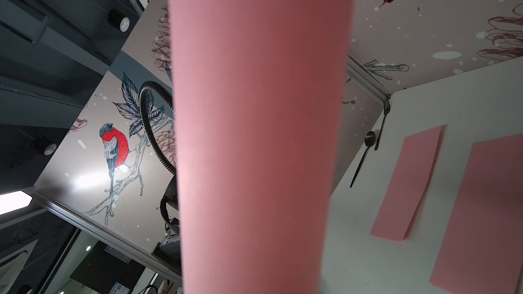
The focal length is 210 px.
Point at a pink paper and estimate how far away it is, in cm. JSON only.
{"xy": [410, 177], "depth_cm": 54.6}
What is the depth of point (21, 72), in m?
2.47
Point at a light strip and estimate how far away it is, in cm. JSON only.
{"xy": [11, 202], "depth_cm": 62.7}
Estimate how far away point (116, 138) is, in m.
0.80
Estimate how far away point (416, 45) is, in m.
0.64
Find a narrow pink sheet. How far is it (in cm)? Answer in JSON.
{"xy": [478, 268], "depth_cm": 34.5}
